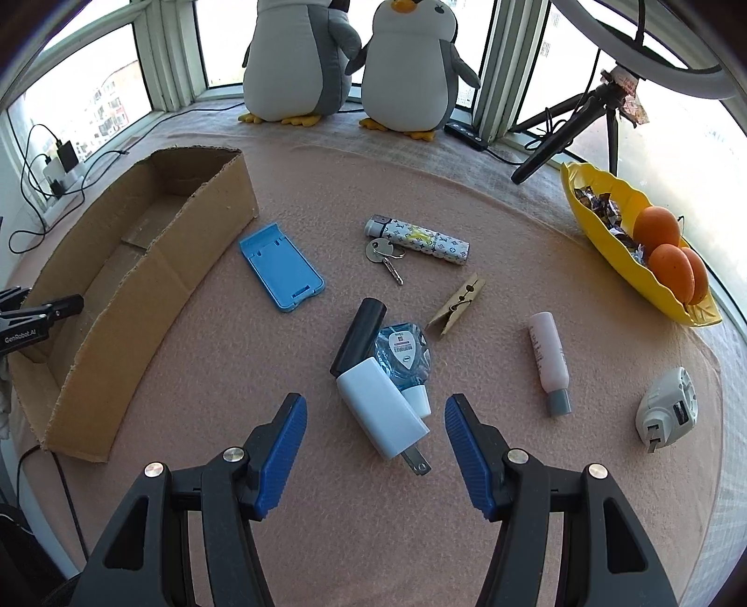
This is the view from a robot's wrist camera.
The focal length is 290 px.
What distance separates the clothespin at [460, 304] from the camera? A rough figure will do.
18 cm.

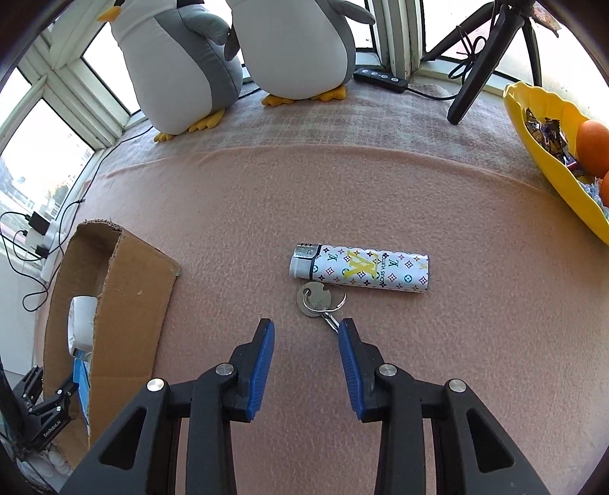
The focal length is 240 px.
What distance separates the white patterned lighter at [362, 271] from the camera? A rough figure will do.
13 cm.

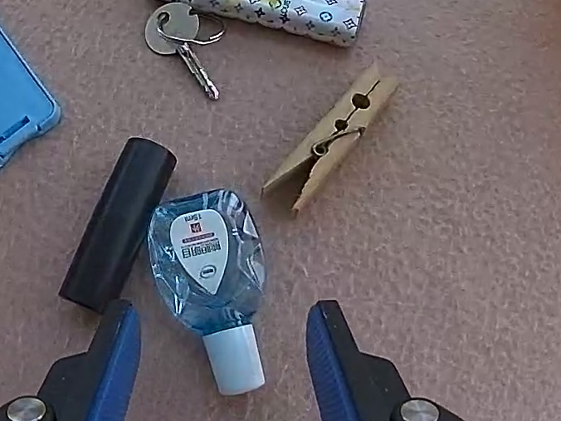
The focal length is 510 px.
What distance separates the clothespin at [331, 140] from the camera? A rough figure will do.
15 cm.

